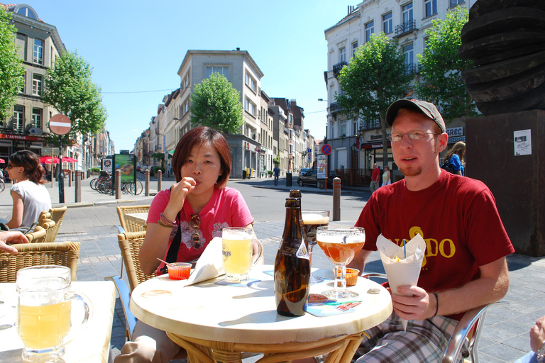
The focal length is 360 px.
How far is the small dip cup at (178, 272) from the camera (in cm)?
165.3
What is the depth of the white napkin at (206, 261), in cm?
164.4
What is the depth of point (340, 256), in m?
1.429
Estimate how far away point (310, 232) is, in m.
1.897
